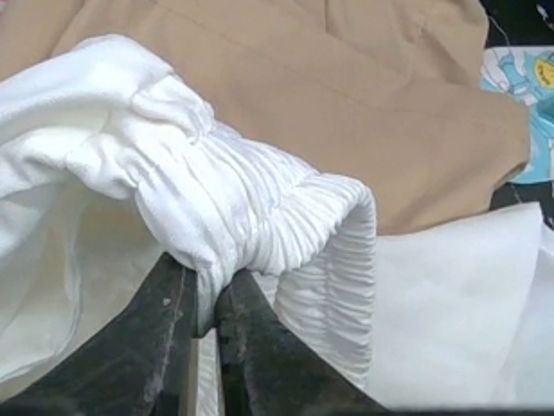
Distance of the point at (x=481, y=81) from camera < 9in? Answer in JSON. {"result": false}
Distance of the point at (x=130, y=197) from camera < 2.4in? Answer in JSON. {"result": false}
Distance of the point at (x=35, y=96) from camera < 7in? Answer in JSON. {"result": true}
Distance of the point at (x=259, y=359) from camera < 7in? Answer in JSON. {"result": true}
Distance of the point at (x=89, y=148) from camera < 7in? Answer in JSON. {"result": true}
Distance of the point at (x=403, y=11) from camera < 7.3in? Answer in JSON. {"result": false}
